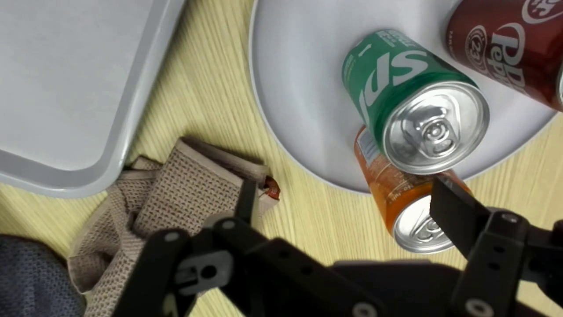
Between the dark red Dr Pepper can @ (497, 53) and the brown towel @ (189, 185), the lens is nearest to the dark red Dr Pepper can.
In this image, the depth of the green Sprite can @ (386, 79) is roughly 17.2 centimetres.
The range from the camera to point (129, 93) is 24.3 centimetres.
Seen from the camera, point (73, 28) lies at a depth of 22.4 centimetres.
